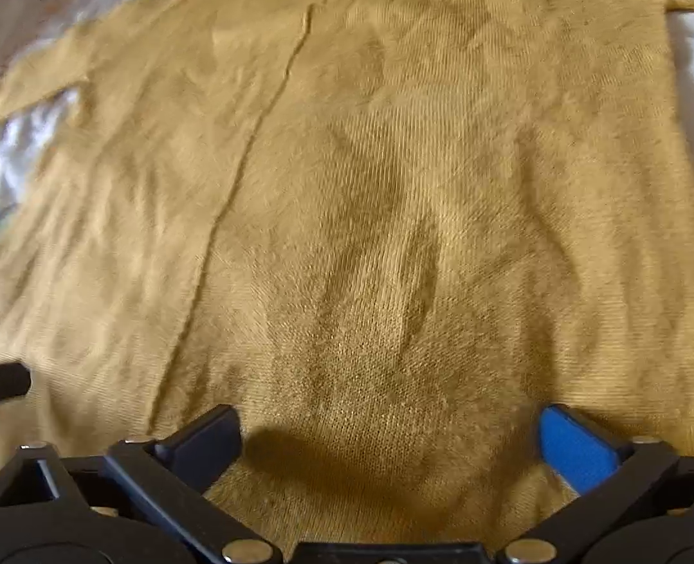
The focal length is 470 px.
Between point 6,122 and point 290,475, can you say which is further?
point 6,122

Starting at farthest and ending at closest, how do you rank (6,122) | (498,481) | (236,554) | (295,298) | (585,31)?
(6,122) > (585,31) > (295,298) > (498,481) > (236,554)

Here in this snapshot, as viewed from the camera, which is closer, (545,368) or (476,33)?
(545,368)

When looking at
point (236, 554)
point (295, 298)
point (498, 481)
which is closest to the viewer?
point (236, 554)

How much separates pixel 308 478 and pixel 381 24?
8.40 inches

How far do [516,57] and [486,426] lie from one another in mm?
153

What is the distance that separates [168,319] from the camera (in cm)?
17.0

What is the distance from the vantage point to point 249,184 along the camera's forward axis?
18.9 centimetres

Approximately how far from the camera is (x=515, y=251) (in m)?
0.140

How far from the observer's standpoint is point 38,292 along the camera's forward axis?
21.1 cm

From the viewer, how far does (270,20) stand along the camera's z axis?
0.264m

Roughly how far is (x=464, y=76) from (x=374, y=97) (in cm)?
3.9

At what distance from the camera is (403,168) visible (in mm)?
168

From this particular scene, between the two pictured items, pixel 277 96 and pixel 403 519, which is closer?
pixel 403 519

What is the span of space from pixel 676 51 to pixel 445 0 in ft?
0.401

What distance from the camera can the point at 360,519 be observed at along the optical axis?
121 mm

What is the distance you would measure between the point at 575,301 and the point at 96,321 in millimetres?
181

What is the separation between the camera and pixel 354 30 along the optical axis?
0.747 ft

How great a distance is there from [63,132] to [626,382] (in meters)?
0.359

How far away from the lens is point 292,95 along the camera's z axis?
212mm

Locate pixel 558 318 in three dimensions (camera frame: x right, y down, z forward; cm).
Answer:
(6.0, 1.0, 12.7)

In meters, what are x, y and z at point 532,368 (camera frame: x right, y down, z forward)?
(0.051, 0.024, 0.123)

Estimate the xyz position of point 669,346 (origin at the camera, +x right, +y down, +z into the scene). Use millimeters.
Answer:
(90, 18, 112)
